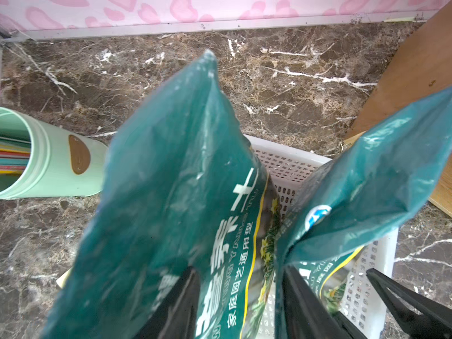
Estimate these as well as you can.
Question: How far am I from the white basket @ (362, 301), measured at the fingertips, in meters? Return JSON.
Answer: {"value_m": 0.299}

